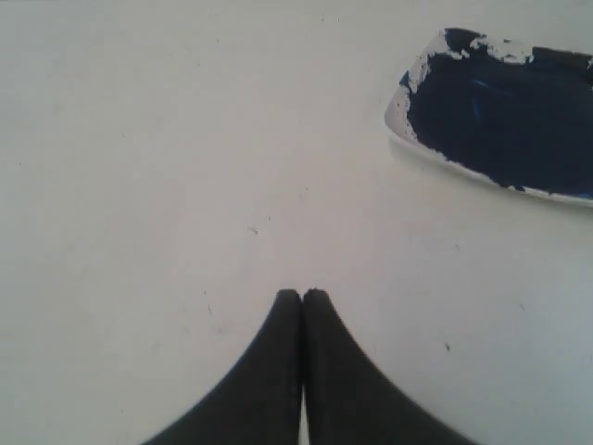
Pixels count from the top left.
1. Looking at the image, is the dish seen at 400,119 situated on the gripper's left or right?
Right
2. gripper pushed 500 millimeters where it points... still short of the dish seen at 400,119?
No
